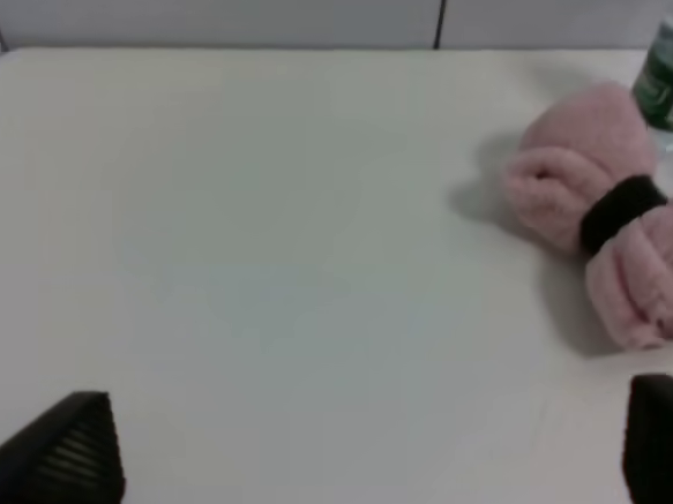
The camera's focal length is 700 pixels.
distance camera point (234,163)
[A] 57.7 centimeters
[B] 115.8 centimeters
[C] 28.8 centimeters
A
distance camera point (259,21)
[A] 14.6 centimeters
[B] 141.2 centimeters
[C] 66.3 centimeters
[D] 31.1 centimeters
C
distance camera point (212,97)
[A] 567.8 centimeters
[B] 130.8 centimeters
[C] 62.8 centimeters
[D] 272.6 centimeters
C
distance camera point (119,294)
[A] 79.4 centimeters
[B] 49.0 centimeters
B
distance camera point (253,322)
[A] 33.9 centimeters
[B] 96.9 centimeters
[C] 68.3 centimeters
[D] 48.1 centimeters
D
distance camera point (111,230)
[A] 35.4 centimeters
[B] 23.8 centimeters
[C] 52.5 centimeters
C
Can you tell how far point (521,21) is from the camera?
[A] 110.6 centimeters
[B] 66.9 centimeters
B
